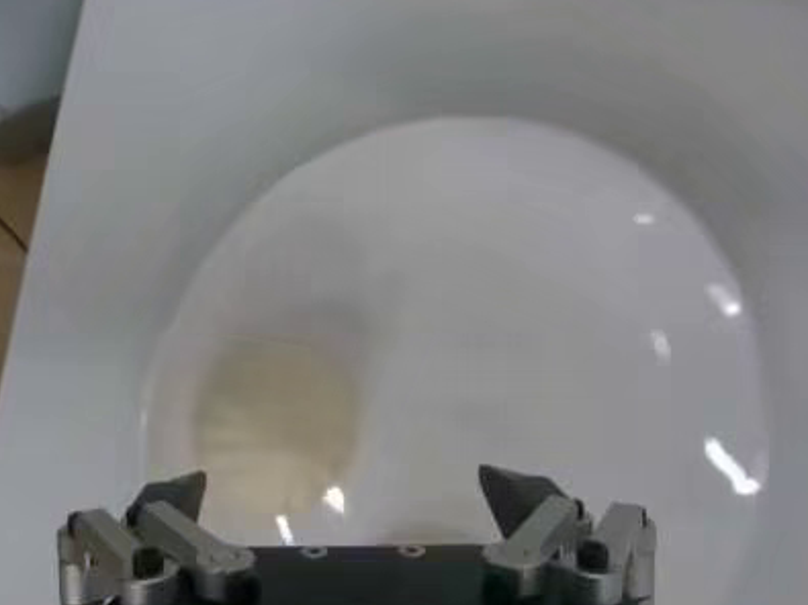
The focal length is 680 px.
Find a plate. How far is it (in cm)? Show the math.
Position in the image: (516, 289)
Opposite edges: (188, 292), (761, 412)
Span in the image = sqrt((761 - 188)**2 + (412 - 292)**2) = 585 px
True span ~ 29.4 cm
Depth = focal length * true span / span in the image = 680 * 29.4 / 585 = 34.2 cm
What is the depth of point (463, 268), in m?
0.330
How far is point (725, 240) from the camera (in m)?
0.350
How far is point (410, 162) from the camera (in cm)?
31.3
